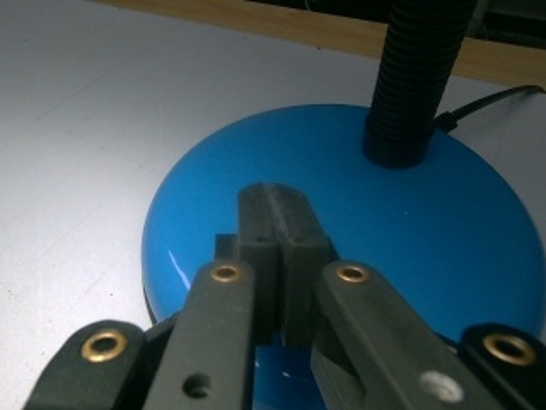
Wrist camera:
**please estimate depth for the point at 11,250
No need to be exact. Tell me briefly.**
Looking through the camera, the point at 11,250 is about 0.15 m away.

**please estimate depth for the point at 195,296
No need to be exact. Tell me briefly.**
Looking through the camera, the point at 195,296 is about 0.07 m away.

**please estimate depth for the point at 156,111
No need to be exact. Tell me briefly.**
Looking through the camera, the point at 156,111 is about 0.22 m away.

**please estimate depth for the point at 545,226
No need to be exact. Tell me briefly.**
Looking through the camera, the point at 545,226 is about 0.16 m away.

